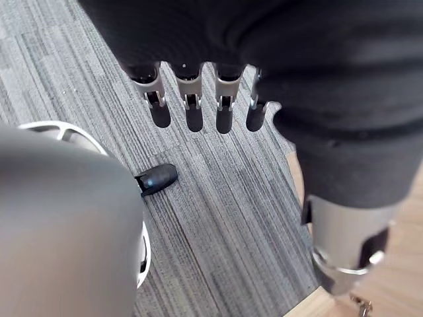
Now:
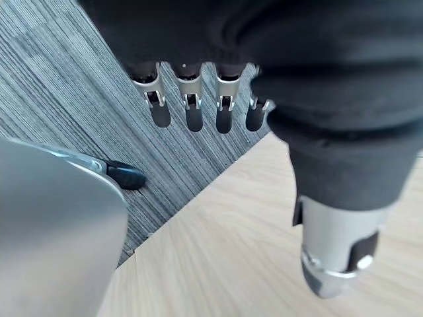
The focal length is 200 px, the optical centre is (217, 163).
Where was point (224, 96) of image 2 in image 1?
on the gripper
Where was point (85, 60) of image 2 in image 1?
[200, 174]
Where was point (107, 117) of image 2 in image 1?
[205, 224]
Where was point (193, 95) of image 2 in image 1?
on the gripper
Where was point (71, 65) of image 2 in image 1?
[189, 177]
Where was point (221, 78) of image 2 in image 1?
on the gripper
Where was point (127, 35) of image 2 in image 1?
on the gripper
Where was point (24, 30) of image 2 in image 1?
[161, 148]
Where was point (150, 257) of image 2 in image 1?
out of view
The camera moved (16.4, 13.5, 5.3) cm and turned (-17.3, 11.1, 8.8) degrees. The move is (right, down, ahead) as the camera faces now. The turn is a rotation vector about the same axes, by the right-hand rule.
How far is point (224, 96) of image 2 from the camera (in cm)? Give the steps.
In image 1: it moves with the camera, so can't triangulate
Depth by eye ≈ 14.6 cm
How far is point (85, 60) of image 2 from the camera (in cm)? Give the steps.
In image 1: (200, 174)
Lens distortion: small
Without the rotation = (200, 174) rotated by (17.3, -11.1, -8.8) degrees = (156, 118)
Disparity in x = 156 − 85 = 71 px
Pixels from centre = 156 − 217 = -61 px
Depth = (focal length × move right − pixels from centre × move ahead) / disparity = (200 × 16.4 − (-61) × 5.3) / 71 = (3280 − (-323.3)) / 71 = 3603.3 / 71 = 50.8 cm
